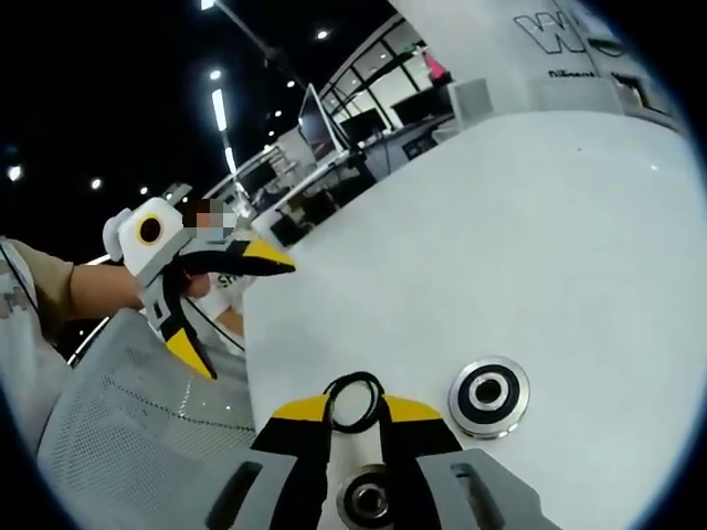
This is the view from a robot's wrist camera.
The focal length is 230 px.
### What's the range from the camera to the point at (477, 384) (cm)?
9.6 centimeters.

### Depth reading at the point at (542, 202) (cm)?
Its depth is about 18.7 centimeters.

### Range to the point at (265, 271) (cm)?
It's about 19.2 centimeters away.

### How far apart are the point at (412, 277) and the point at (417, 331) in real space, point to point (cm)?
~6.7 centimeters

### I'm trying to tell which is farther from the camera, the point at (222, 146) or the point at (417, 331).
I think the point at (222, 146).

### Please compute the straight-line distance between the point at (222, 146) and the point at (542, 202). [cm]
I'd say 434.6 centimeters.

